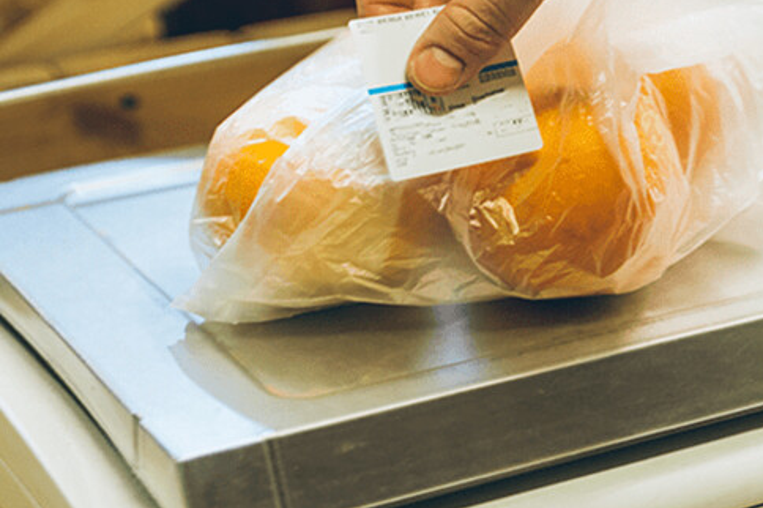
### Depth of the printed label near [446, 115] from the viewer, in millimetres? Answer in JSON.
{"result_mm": 688}

